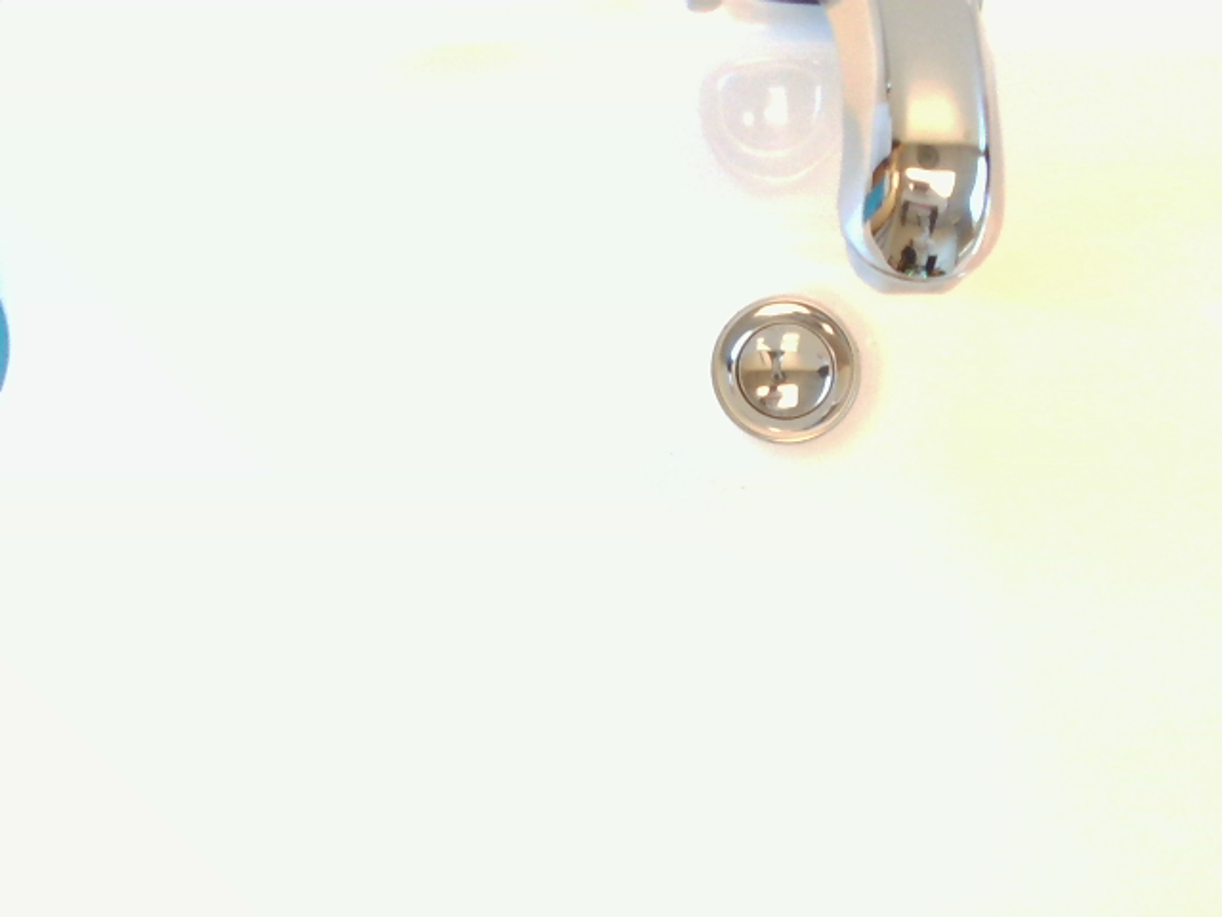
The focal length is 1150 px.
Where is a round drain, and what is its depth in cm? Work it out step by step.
Position in the image: (785, 369)
Opposite edges: (713, 370), (856, 370)
Span in the image = 856 - 713 = 143 px
Actual span ~ 4.4 cm
Depth = focal length * actual span / span in the image = 1150 * 4.4 / 143 = 35.4 cm
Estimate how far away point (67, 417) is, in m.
0.373
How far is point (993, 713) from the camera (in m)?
0.352
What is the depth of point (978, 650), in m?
0.354
